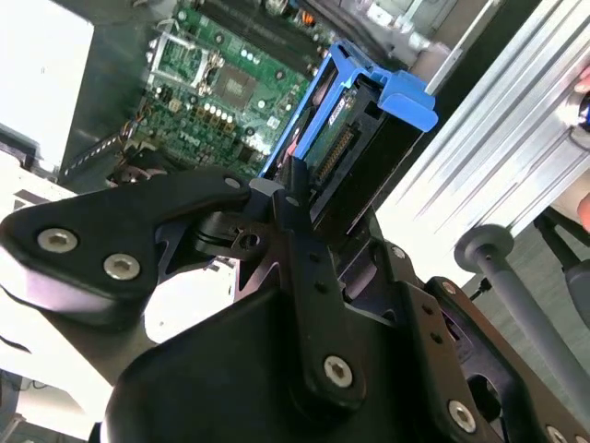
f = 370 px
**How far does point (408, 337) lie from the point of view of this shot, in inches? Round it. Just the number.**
3

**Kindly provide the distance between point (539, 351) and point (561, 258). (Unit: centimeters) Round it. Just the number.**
50

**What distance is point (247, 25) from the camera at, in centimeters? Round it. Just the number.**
38

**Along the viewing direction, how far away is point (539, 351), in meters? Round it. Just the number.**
0.44

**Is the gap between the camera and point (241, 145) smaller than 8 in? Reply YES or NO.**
NO.

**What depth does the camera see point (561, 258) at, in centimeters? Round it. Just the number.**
83

